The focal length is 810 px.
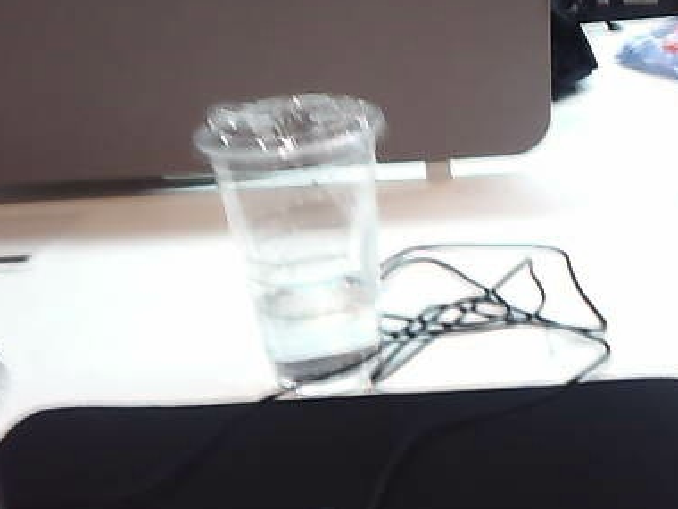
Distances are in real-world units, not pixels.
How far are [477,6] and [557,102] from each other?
306mm

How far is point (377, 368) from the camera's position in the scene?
1.497 ft

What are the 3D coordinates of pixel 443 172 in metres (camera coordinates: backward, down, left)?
(-0.722, -0.074, -0.094)

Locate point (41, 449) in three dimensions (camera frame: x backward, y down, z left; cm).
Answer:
(-42.9, 9.7, 14.7)

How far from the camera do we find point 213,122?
1.373ft

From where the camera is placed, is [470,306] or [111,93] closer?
[470,306]

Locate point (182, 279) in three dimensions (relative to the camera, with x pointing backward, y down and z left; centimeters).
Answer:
(-60.3, 1.8, 11.2)

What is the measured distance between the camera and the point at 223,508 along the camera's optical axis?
366mm

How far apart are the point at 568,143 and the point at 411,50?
0.205 metres

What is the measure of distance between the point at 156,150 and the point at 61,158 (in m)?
0.090

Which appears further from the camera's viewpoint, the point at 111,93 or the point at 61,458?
the point at 111,93

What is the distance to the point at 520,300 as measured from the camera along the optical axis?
0.506 meters

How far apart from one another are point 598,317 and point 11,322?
0.388m

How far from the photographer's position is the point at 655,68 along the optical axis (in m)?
0.966

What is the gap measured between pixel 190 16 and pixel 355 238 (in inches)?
14.03

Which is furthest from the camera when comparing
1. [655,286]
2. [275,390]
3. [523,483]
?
[655,286]

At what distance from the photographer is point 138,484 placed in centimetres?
39.0

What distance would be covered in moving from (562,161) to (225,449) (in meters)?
0.451

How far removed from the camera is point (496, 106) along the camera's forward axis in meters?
0.674

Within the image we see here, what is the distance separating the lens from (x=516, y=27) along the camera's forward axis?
64.1 centimetres

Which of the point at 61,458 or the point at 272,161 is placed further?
the point at 61,458

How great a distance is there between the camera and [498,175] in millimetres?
713

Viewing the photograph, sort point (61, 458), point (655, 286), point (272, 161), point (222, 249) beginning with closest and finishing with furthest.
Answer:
point (272, 161) < point (61, 458) < point (655, 286) < point (222, 249)
